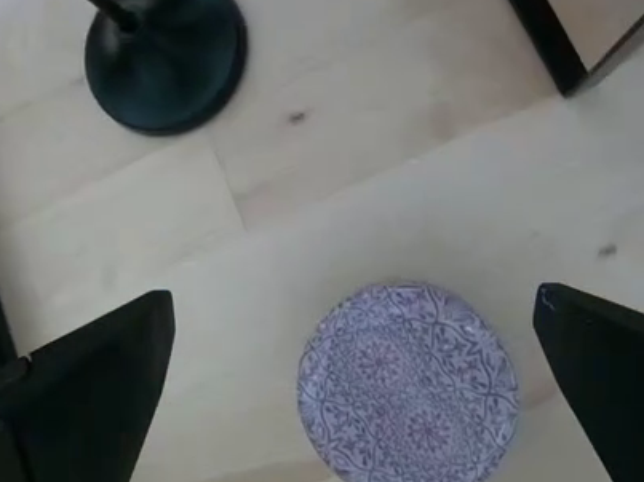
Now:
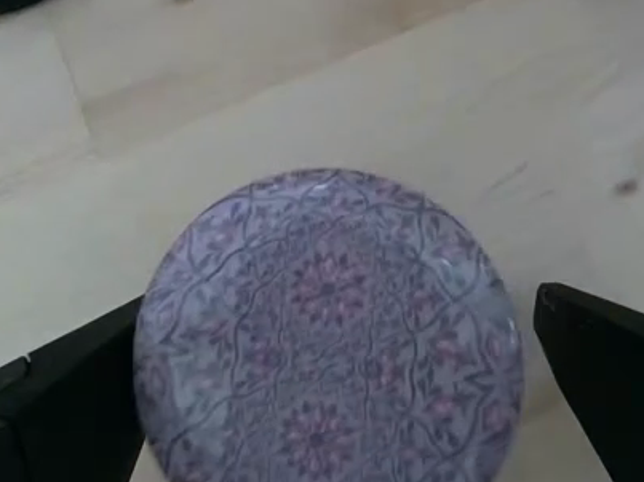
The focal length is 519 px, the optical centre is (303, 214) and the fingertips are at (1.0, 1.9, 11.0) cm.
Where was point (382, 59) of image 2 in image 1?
[434, 162]
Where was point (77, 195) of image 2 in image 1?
[234, 257]
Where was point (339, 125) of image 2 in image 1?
[406, 208]
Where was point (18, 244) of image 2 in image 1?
[199, 288]
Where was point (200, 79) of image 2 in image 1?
[310, 176]
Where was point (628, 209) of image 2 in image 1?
[608, 267]
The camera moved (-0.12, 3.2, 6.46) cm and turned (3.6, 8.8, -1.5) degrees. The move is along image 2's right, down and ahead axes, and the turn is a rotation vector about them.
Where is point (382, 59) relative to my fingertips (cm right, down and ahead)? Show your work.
Same point in image 1: (434, 162)
Lens distortion: small
With the camera's turn undone = (434, 162) rotated by (-3.6, -8.8, 1.5) degrees = (352, 198)
Shift in y = 198 - 59 = 139 px
Pixels from centre = 198 - 214 = -16 px
Depth = (focal length * move down - pixels from centre * move ahead) / shift = (519 * 3.2 - (-16) * 6.46) / 139 = (1660.8 - (-103.36)) / 139 = 1764.16 / 139 = 12.7 cm
Right of the camera = (x - centre x) * depth / focal length = (382 - 303) * 12.7 / 519 = 1.9 cm
Down from the camera = (y - centre y) * depth / focal length = (59 - 214) * 12.7 / 519 = -3.8 cm
Offset = (right, down, depth) - fingertips = (1.9, -3.8, 12.7) - (1.0, 1.9, 11.0) = (0.9, -5.7, 1.7) cm
Would closing now pinch that exact spot? no
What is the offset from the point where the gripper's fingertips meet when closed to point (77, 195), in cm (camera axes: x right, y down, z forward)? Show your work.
Same point in image 1: (234, 257)
Lens distortion: small
With the camera's turn undone = (234, 257) rotated by (-3.6, -8.8, 1.5) degrees = (148, 289)
Shift in y = 289 - 195 = 94 px
Pixels from centre = 289 - 214 = 75 px
Depth = (focal length * move down - pixels from centre * move ahead) / shift = (519 * 3.2 - 75 * 6.46) / 94 = (1660.8 - 484.5) / 94 = 1176.3 / 94 = 12.5 cm
Right of the camera = (x - centre x) * depth / focal length = (77 - 303) * 12.5 / 519 = -5.4 cm
Down from the camera = (y - centre y) * depth / focal length = (195 - 214) * 12.5 / 519 = -0.5 cm
Offset = (right, down, depth) - fingertips = (-5.4, -0.5, 12.5) - (1.0, 1.9, 11.0) = (-6.4, -2.4, 1.5) cm
Would closing now pinch that exact spot? no
